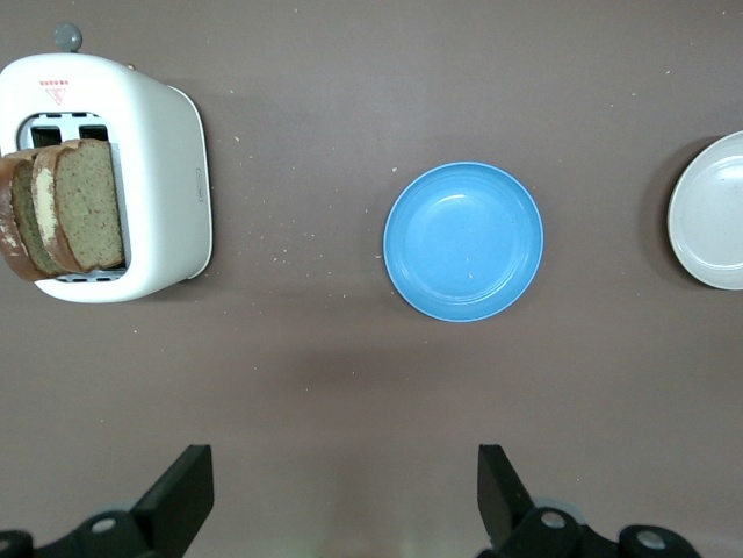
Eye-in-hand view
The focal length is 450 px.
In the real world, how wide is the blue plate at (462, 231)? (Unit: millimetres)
~198 mm
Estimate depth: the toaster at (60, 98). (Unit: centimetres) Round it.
~38 cm
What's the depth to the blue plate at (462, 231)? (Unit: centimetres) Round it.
~57 cm
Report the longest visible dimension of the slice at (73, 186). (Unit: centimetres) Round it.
~10 cm
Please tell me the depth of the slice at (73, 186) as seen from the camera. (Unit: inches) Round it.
~14 in
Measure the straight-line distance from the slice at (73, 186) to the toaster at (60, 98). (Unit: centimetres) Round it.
~10 cm
